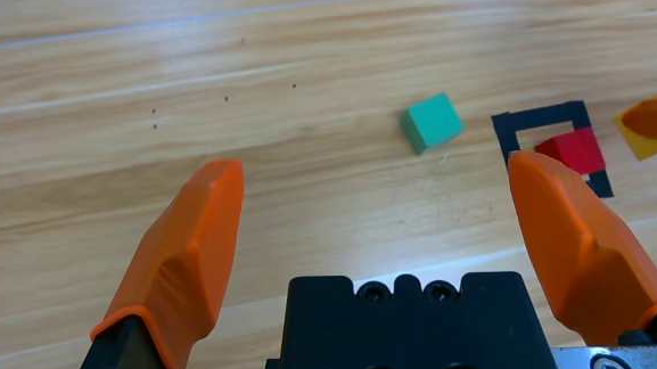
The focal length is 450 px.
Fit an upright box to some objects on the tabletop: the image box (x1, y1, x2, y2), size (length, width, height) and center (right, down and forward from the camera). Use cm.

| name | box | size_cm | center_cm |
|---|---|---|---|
| green cube | [401, 93, 465, 155] | [4.6, 4.2, 4.0] | [9.4, -5.2, 41.6] |

